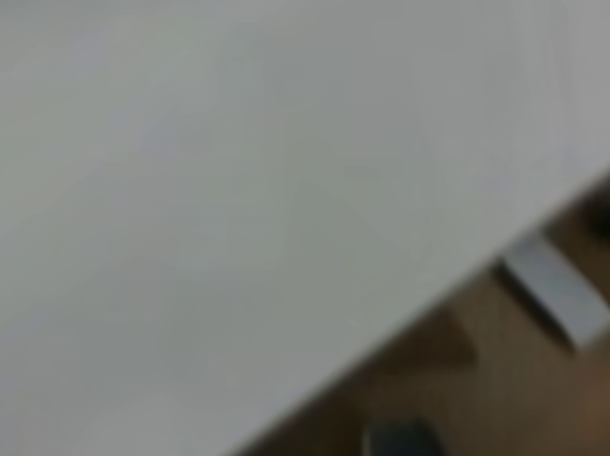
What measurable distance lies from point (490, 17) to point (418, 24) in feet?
0.112

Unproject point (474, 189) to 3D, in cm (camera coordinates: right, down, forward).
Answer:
(7.2, -1.7, 49.2)

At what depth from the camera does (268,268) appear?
469 mm

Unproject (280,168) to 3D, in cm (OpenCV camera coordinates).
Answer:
(-1.1, -2.6, 49.4)

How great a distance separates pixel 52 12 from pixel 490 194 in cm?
21.8

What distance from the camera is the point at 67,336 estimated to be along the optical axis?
44.6 centimetres

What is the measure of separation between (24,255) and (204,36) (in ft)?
0.453

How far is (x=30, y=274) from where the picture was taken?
0.458 meters

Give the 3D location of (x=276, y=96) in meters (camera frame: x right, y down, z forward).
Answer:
(-0.013, -0.060, 0.512)

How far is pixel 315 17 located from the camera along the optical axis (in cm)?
53.5

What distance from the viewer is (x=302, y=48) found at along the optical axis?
0.526m

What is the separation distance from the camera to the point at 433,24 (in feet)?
1.758

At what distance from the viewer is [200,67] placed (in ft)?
1.697

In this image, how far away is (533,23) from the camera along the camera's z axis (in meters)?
0.538

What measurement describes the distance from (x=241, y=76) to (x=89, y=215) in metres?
0.098

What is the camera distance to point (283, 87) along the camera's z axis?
1.689ft
